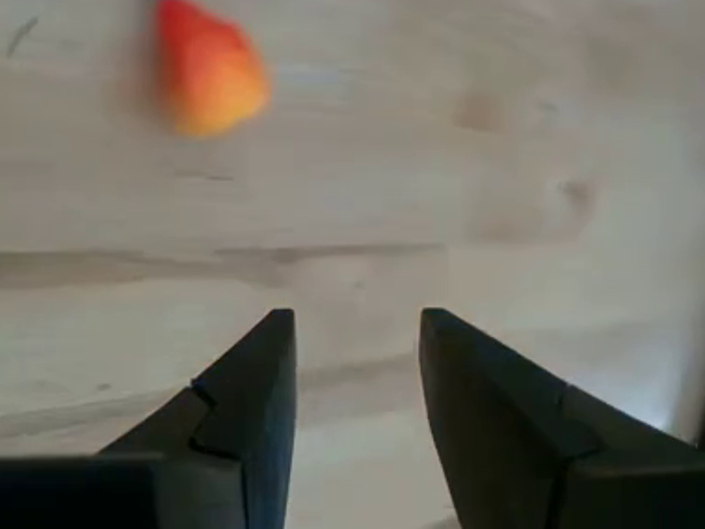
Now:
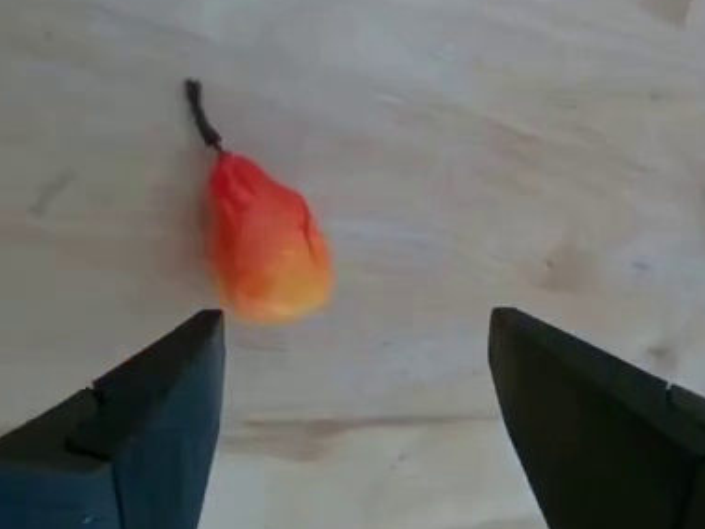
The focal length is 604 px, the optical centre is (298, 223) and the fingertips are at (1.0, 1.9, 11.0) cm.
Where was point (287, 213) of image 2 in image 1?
[224, 38]
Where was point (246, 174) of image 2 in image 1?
[187, 10]
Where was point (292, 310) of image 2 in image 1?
[232, 117]
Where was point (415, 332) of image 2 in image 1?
[355, 166]
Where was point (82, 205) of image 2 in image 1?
[46, 49]
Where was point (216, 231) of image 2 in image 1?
[167, 62]
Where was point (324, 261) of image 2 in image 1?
[257, 73]
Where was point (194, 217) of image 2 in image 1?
[147, 57]
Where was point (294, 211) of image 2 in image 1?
[230, 36]
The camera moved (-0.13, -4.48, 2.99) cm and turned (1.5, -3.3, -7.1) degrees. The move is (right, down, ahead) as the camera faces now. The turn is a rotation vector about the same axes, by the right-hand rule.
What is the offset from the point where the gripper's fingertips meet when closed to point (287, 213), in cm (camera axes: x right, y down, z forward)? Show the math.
Match in image 1: (224, 38)
Lens distortion: small
With the camera's turn undone = (224, 38) rotated by (-1.5, 3.3, 7.1) degrees = (282, 50)
Parallax in y = 50 − 213 = -163 px
Pixels from centre = 50 − 223 = -173 px
Depth = (focal length × move down − pixels from centre × move ahead) ÷ parallax = (604 × (-4.48) − (-173) × 2.99) ÷ (-163) = (-2705.92 − (-517.27)) ÷ (-163) = -2188.65 ÷ (-163) = 13.4 cm
Right of the camera = (x − centre x) × depth ÷ focal length = (287 − 298) × 13.4 ÷ 604 = -0.2 cm
Down from the camera = (y − centre y) × depth ÷ focal length = (213 − 223) × 13.4 ÷ 604 = -0.2 cm
Offset = (right, down, depth) − fingertips = (-0.2, -0.2, 13.4) − (1.0, 1.9, 11.0) = (-1.2, -2.1, 2.4) cm
Between the fingers? no
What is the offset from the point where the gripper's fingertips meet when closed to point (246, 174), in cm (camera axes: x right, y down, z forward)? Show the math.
Match in image 1: (187, 10)
Lens distortion: small
With the camera's turn undone = (187, 10) rotated by (-1.5, 3.3, 7.1) degrees = (249, 19)
Parallax in y = 19 − 174 = -155 px
Pixels from centre = 19 − 223 = -204 px
Depth = (focal length × move down − pixels from centre × move ahead) ÷ parallax = (604 × (-4.48) − (-204) × 2.99) ÷ (-155) = (-2705.92 − (-609.96)) ÷ (-155) = -2095.96 ÷ (-155) = 13.5 cm
Right of the camera = (x − centre x) × depth ÷ focal length = (246 − 298) × 13.5 ÷ 604 = -1.2 cm
Down from the camera = (y − centre y) × depth ÷ focal length = (174 − 223) × 13.5 ÷ 604 = -1.1 cm
Offset = (right, down, depth) − fingertips = (-1.2, -1.1, 13.5) − (1.0, 1.9, 11.0) = (-2.2, -3.0, 2.5) cm
Between the fingers? no
